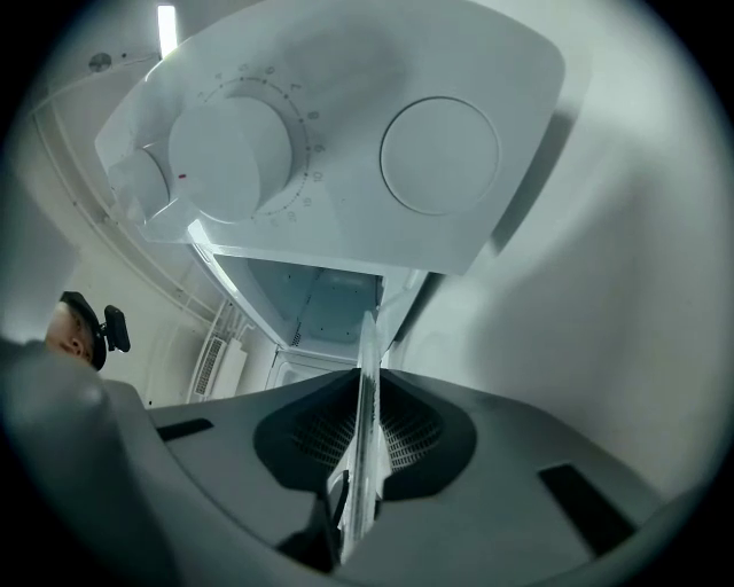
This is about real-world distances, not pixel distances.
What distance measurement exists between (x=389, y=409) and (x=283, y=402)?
2.39 inches

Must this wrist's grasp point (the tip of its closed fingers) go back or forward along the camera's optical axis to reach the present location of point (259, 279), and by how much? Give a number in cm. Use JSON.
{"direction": "forward", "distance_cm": 13.3}

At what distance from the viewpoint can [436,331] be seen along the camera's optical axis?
15.5 cm

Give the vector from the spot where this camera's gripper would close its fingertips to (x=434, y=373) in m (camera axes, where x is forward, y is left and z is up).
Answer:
(0.039, -0.067, -0.024)

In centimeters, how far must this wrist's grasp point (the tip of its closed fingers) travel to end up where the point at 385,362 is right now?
27.9

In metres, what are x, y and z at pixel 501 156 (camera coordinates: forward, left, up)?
(0.037, -0.040, 0.040)

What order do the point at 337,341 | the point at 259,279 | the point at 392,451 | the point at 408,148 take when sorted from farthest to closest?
the point at 337,341 > the point at 259,279 > the point at 392,451 > the point at 408,148

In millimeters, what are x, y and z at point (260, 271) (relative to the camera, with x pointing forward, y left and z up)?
(242, 166, 29)

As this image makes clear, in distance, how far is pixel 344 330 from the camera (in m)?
0.414

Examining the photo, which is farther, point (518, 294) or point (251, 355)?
point (251, 355)

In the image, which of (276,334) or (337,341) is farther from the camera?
(337,341)

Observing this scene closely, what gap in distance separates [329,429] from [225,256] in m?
0.194

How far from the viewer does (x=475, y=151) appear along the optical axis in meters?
0.038

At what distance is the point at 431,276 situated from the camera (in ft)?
0.574

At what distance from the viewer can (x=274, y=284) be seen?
0.979ft

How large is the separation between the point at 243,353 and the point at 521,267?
3.631m

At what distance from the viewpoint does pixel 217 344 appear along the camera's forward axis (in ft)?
7.176

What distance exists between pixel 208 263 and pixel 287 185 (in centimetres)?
17.8

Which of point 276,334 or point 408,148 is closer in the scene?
point 408,148

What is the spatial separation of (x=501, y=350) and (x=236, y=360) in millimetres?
3530

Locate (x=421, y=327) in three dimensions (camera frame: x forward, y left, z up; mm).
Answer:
(193, -61, -43)

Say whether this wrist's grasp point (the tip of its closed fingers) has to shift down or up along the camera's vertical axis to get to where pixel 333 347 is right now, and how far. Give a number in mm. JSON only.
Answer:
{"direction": "down", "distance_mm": 79}

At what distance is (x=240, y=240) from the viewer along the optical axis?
76mm

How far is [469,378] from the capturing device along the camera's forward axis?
0.308 feet

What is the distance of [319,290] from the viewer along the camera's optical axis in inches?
18.64

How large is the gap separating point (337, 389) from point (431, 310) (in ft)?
0.405

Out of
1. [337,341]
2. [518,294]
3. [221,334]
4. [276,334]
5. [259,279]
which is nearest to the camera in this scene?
[518,294]
